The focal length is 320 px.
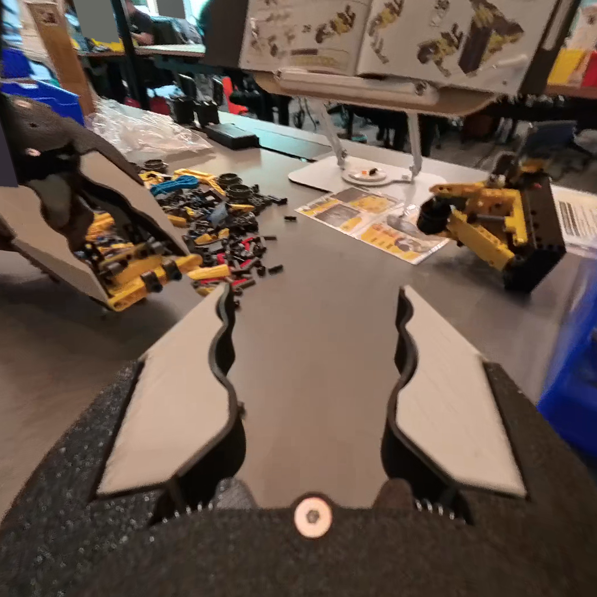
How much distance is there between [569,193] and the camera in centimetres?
46.7

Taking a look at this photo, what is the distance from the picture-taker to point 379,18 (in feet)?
1.123

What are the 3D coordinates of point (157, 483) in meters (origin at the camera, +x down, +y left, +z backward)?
(0.035, 0.026, -0.061)

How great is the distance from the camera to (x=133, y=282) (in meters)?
0.232

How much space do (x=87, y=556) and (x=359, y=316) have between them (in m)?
0.240

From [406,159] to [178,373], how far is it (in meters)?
0.648

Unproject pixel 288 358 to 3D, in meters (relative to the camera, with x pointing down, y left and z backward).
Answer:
(0.046, 0.006, -0.239)

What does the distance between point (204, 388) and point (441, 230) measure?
30.3cm

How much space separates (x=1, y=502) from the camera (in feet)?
0.560

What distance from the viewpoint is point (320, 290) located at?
0.994 ft

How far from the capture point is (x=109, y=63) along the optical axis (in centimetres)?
373.9

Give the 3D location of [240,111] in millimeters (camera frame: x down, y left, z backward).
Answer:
(-1857, 552, -3348)

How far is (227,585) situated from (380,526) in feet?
0.078

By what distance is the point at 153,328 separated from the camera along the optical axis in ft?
0.885

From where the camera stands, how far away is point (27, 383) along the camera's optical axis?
0.756ft

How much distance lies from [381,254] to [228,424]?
308mm

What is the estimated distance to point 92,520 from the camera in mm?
56
